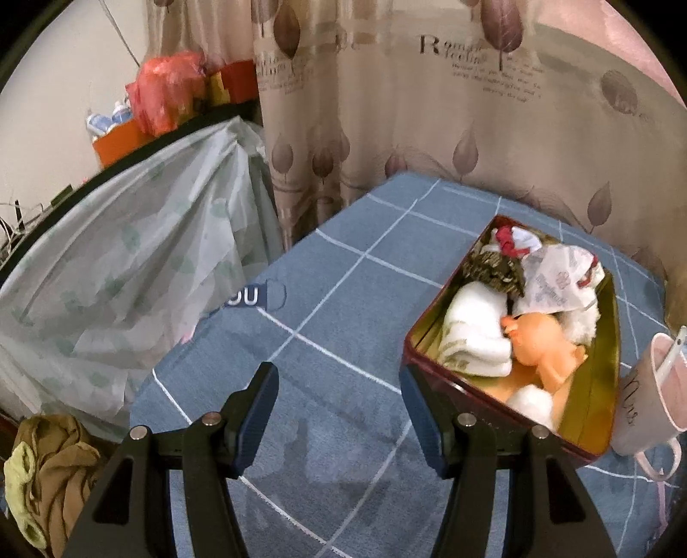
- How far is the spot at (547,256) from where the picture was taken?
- 17.6 cm
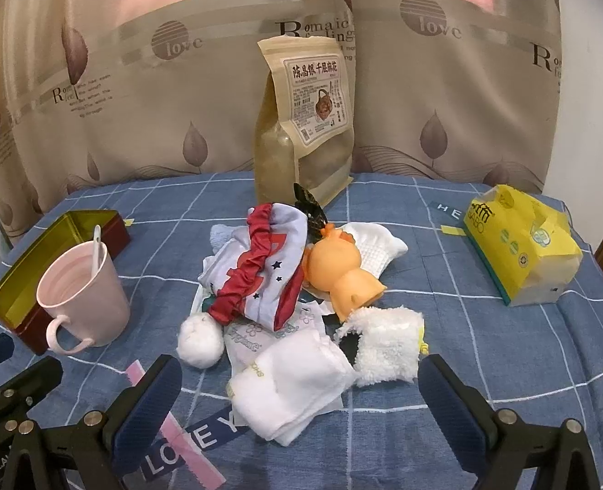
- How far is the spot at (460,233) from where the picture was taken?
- 35.6 cm
